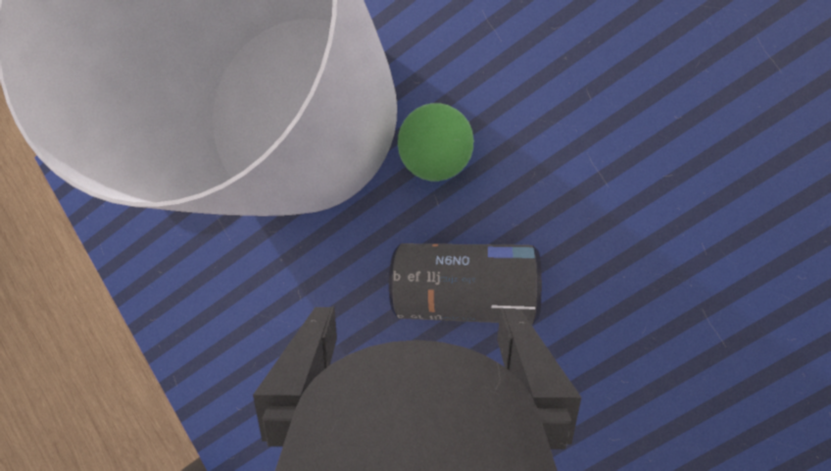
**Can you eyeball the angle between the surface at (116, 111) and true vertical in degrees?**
2 degrees

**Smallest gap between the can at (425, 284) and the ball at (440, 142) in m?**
0.056 m

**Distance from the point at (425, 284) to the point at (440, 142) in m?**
0.114 m

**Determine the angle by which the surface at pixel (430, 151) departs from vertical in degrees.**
65 degrees

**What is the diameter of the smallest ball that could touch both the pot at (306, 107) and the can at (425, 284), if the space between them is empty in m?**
0.067 m

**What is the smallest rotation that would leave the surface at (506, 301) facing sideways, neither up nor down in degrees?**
69 degrees

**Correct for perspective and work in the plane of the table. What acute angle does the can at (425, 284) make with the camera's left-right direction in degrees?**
1 degree

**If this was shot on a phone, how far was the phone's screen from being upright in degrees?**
80 degrees

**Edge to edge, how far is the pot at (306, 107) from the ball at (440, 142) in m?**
0.011 m

